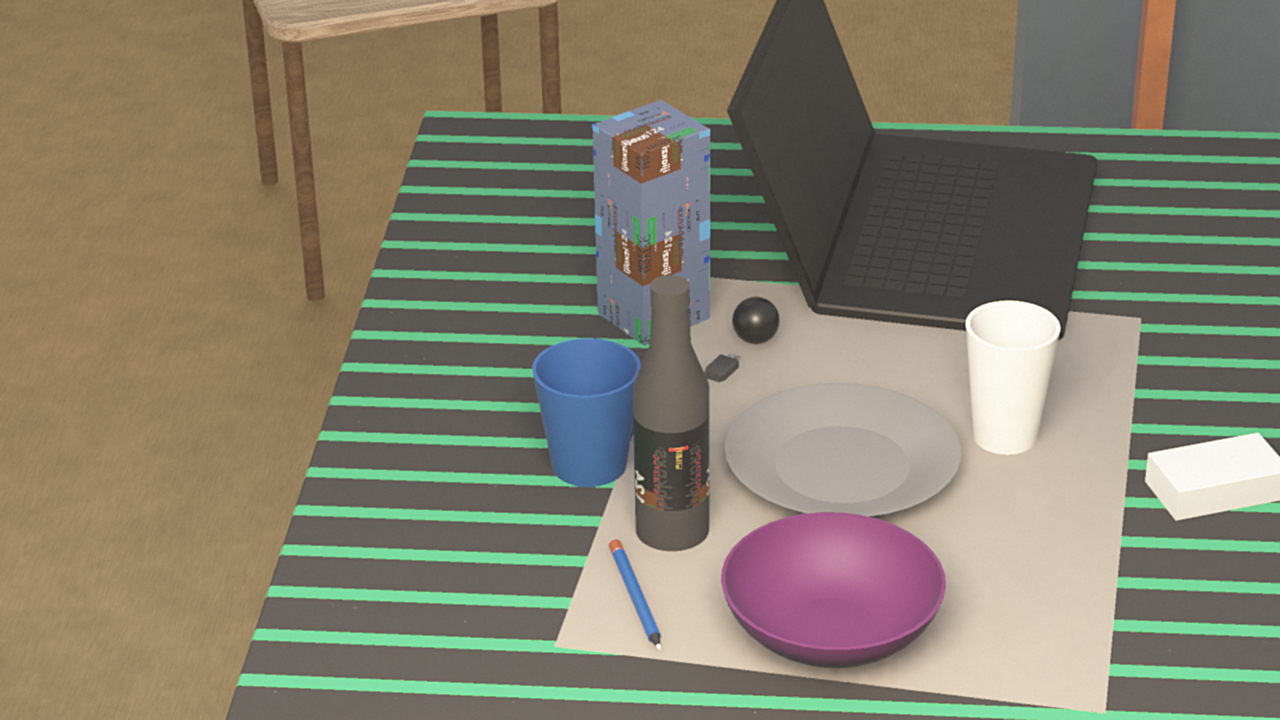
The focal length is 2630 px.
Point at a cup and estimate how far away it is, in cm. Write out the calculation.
Location: (587, 408)
Edges: (570, 483), (590, 338)
Apparent span = √((590 − 570)² + (483 − 338)²) = 146 px
Physical span ≈ 12.2 cm
Distance = focal length × physical span / apparent span = 2630 × 12.2 / 146 = 219.8 cm
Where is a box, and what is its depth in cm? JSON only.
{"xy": [1215, 476], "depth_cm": 212.8}
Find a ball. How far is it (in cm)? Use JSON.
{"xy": [755, 320], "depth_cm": 233.2}
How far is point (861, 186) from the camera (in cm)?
257.7
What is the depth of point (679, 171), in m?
2.291
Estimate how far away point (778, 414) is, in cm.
224.1
